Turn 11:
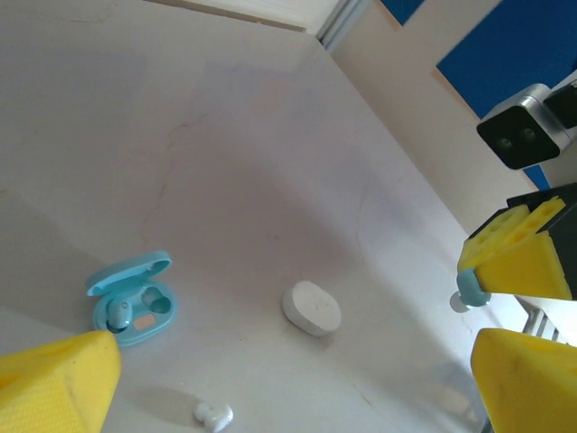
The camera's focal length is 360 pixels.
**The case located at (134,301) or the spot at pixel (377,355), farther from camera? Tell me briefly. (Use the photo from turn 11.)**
The spot at pixel (377,355) is more distant.

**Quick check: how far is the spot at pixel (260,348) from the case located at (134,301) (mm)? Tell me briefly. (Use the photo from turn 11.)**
My estimate is 116 mm.

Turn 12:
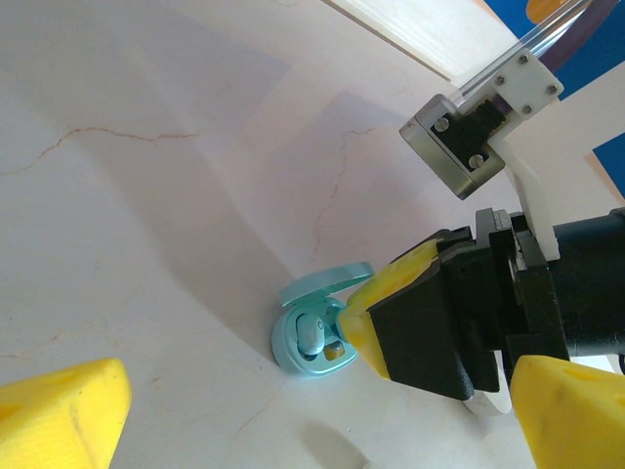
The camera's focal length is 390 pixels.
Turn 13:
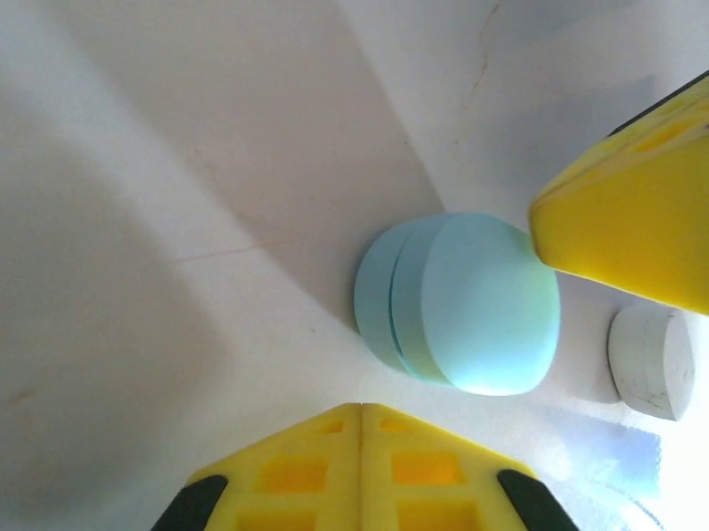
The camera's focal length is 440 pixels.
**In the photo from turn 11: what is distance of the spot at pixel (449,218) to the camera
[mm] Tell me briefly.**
Approximately 653 mm.

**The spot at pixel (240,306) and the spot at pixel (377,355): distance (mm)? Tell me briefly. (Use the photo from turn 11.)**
approx 166 mm

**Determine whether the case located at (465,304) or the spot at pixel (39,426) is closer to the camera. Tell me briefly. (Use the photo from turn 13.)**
That would be the spot at pixel (39,426).

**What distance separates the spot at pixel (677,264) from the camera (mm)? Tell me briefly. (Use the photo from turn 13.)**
77 mm, roughly.

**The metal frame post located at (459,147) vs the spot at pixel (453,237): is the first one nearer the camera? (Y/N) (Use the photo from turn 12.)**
Y

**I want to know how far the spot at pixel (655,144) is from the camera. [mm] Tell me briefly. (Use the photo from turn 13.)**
Its depth is about 84 mm.

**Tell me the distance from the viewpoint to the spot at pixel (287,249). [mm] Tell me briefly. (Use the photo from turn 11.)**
It's about 392 mm away.

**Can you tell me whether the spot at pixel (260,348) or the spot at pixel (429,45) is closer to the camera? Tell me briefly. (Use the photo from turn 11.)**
Should be the spot at pixel (260,348).

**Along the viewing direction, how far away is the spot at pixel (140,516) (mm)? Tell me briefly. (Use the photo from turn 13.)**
74 mm, roughly.

